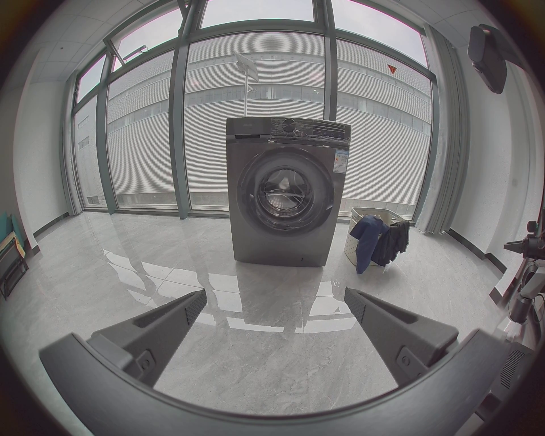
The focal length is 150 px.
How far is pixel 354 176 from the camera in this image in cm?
141.2

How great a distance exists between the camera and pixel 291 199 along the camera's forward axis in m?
0.74

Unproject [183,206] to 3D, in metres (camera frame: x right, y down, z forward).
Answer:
(-0.977, -0.123, 1.491)

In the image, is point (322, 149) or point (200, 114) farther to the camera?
point (200, 114)

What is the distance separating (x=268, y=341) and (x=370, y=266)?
0.83m

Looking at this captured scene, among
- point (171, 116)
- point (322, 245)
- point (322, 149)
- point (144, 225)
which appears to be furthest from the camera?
point (144, 225)

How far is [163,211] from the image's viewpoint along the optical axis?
1.58 meters

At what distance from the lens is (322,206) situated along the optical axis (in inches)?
28.04

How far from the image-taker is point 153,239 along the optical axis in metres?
1.10

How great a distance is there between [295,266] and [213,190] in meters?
1.17

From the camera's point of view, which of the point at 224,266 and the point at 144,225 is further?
the point at 144,225

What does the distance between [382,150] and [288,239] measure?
1.46m

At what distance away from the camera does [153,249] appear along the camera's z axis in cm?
97.5

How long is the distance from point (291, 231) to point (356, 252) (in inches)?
17.14

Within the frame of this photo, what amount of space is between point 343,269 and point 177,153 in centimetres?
178.3

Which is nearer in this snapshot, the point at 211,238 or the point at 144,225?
the point at 211,238

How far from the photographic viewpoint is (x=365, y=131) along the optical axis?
3.984ft

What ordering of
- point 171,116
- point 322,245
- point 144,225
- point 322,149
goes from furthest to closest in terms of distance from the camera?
1. point 144,225
2. point 171,116
3. point 322,245
4. point 322,149

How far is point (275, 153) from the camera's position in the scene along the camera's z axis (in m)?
0.63

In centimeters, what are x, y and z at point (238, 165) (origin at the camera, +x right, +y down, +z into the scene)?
(-16.3, -25.3, 67.8)

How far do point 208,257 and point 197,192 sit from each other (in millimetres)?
898

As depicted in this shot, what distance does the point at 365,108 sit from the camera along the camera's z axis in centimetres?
111.0

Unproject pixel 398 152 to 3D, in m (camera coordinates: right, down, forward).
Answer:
(1.433, -0.732, 1.261)
